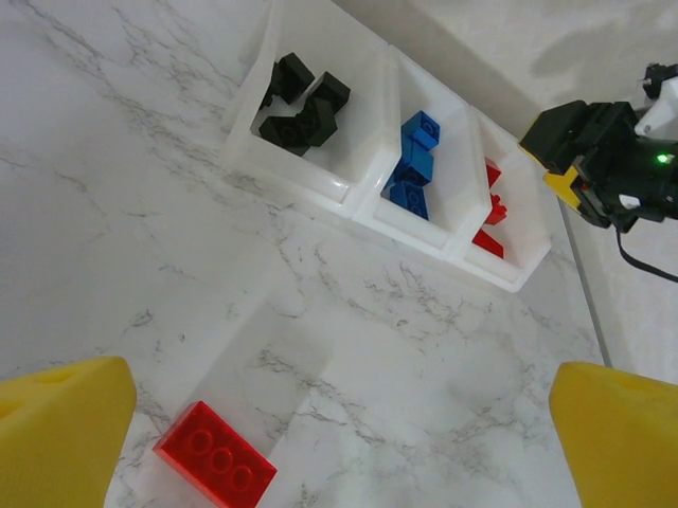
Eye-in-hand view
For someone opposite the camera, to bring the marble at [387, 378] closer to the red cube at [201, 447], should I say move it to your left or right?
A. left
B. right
B
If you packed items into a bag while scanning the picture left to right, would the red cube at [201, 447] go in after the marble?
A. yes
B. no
B
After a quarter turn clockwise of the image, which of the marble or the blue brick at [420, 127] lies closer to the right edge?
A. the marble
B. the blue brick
B
